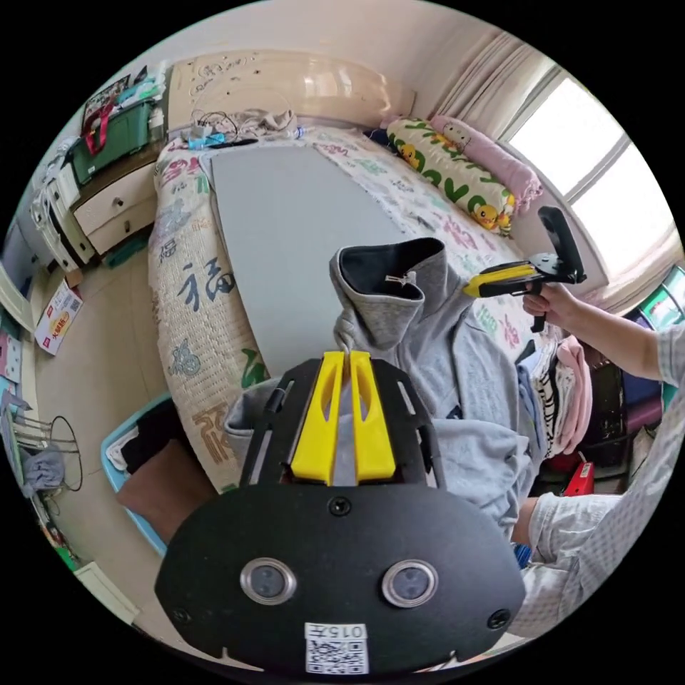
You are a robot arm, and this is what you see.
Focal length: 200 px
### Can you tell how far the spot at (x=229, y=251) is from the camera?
The spot at (x=229, y=251) sits 33.9 centimeters from the camera.

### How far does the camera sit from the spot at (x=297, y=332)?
The z-distance from the camera to the spot at (x=297, y=332) is 32.9 centimeters.

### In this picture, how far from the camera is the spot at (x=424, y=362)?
The estimated depth of the spot at (x=424, y=362) from the camera is 37.5 centimeters.

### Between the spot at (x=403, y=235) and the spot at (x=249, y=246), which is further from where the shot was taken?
Out of the spot at (x=249, y=246) and the spot at (x=403, y=235), the one further from the camera is the spot at (x=403, y=235).

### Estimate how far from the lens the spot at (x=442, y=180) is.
Seen from the camera, the spot at (x=442, y=180) lies at a depth of 85.7 centimeters.

